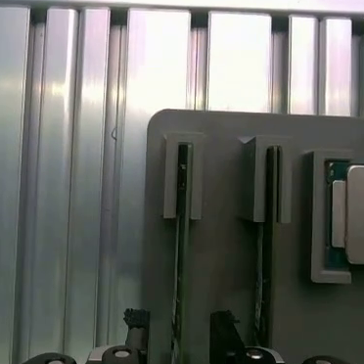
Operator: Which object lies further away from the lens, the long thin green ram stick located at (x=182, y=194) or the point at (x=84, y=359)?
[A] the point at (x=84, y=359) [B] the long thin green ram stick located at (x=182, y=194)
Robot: A
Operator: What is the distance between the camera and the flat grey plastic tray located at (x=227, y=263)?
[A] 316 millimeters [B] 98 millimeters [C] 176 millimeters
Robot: C
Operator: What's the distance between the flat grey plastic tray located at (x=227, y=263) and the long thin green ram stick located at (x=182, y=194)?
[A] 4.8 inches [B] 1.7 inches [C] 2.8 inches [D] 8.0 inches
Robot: B
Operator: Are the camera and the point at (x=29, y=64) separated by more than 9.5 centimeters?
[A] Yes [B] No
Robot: A
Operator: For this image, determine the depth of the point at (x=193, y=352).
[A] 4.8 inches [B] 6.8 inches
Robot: B
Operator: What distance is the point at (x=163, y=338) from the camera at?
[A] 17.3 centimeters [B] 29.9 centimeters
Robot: A
